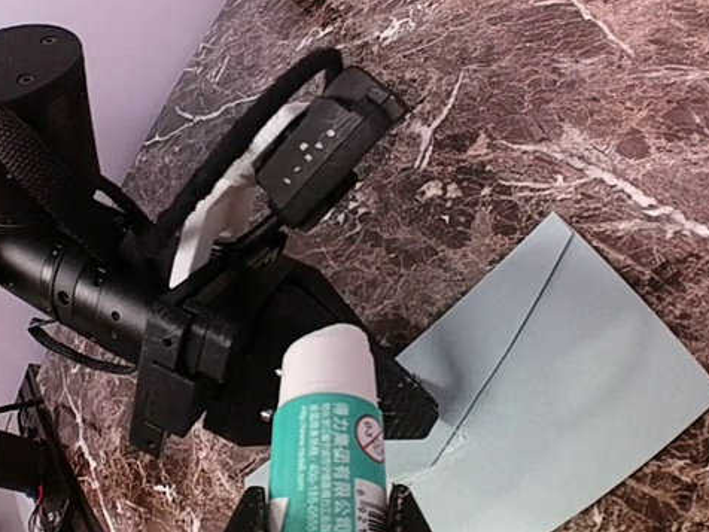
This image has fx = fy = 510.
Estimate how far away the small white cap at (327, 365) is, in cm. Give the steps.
Real size ≈ 2.0 cm
Endpoints: (283, 365), (373, 365)
Size in pixels = 373 - 283 = 90 px
Depth = focal length × real size / size in pixels = 510 × 2.0 / 90 = 11.3 cm
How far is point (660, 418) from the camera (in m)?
0.15
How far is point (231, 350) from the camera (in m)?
0.15
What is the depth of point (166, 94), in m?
0.70
